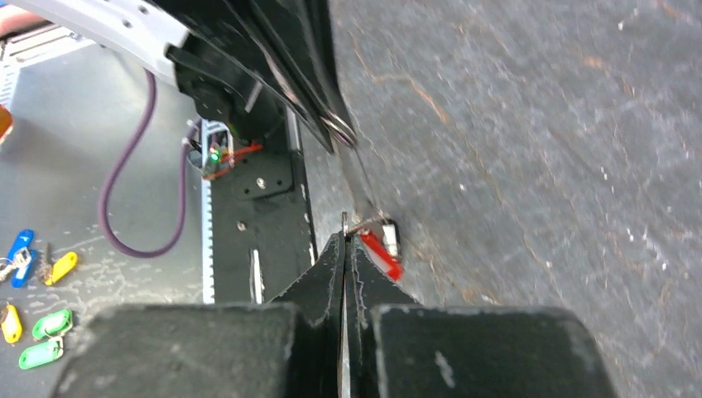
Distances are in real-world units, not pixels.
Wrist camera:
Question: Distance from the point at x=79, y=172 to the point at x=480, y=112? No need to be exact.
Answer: 52 cm.

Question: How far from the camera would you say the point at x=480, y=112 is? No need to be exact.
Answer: 39 cm.

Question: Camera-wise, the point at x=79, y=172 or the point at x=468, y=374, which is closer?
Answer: The point at x=468, y=374.

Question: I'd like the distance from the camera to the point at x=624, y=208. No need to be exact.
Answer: 32 cm.

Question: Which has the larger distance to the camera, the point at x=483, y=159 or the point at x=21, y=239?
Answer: The point at x=21, y=239.

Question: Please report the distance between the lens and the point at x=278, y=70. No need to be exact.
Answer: 15 cm.

